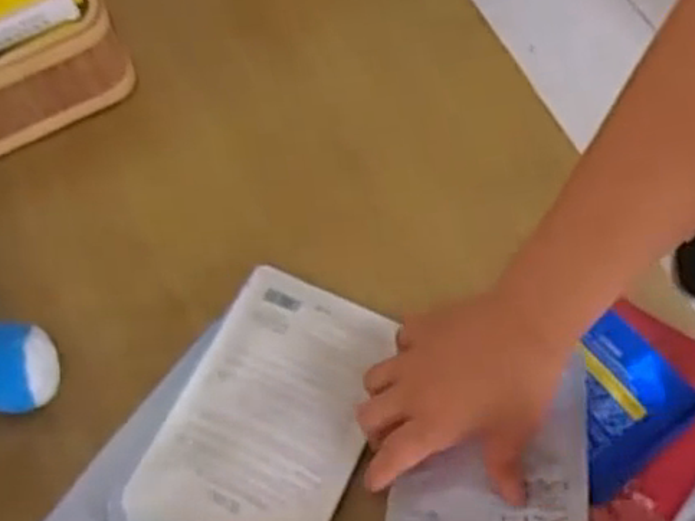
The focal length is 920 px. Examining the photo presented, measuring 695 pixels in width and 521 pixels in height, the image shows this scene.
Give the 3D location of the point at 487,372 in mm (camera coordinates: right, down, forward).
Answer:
(73, 58, 490)

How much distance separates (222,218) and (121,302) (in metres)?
0.091

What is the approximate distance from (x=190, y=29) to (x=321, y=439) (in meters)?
0.346

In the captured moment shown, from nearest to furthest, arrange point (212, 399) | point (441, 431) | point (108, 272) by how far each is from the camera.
point (441, 431)
point (212, 399)
point (108, 272)

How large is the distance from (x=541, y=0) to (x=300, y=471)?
1.043 metres

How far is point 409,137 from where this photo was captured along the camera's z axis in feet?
2.255

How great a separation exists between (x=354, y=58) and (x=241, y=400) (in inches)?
11.69

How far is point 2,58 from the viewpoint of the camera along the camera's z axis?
1.960 ft

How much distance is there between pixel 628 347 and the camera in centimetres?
58.6

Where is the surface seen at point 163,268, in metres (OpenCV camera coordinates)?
(-0.129, 0.005, 0.644)

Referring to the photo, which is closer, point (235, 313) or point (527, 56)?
point (235, 313)

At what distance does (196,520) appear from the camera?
0.543 m

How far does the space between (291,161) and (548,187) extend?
0.611 ft

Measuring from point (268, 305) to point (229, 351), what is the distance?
0.135 ft

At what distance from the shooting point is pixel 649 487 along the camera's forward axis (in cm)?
55.2

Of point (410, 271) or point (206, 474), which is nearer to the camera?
point (206, 474)

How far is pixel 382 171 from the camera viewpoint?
2.201 feet

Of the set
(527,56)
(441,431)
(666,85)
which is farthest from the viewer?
(527,56)

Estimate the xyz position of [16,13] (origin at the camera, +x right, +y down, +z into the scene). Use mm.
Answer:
(-215, -161, 589)

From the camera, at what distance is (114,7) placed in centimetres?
70.5

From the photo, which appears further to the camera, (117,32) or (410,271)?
(117,32)

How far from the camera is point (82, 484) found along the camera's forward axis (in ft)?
1.855

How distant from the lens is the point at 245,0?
2.412 ft
